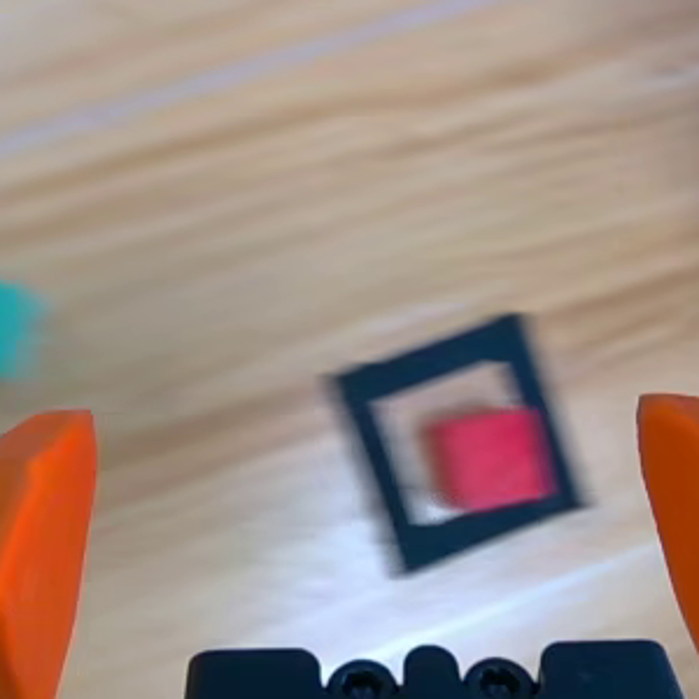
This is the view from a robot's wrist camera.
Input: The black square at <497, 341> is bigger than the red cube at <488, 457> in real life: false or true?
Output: true
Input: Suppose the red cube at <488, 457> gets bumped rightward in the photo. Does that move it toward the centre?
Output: no
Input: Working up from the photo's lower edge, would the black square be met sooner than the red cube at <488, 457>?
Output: no
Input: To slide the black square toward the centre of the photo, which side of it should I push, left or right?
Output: right
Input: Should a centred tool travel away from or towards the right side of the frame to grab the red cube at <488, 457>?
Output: towards
